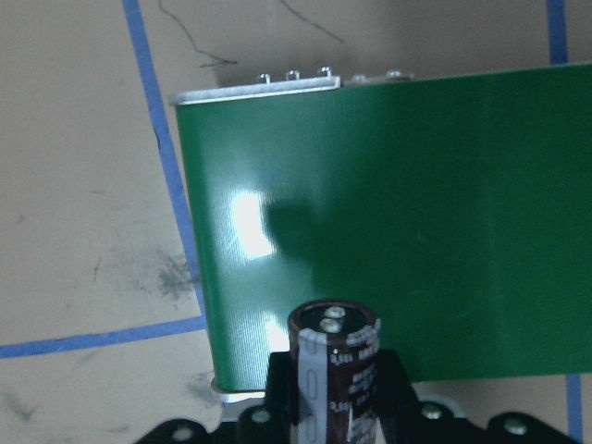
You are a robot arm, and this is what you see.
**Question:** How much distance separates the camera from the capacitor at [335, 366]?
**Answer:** Close to 125 mm.

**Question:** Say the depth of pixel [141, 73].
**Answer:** The depth is 269 mm.

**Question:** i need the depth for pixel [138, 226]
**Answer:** 293 mm.

